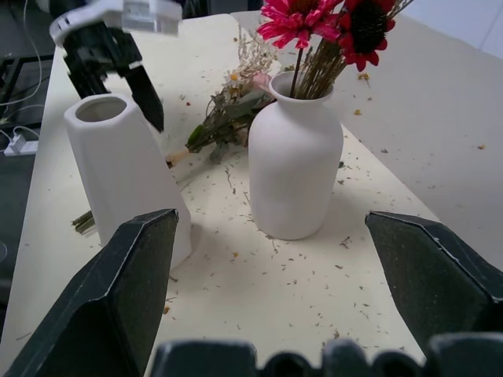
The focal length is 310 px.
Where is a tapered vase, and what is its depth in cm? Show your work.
Location: (122, 168)
Endpoints: (86, 195), (169, 170)
Span in the image = √((169 - 86)² + (195 - 170)²) = 87 px
Physical span ≈ 5.8 cm
Distance = focal length × physical span / span in the image = 310 × 5.8 / 87 = 20.7 cm
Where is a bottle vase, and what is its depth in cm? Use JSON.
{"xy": [295, 161], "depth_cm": 22.7}
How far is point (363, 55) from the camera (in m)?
0.17
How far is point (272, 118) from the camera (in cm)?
23.1
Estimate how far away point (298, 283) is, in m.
0.26
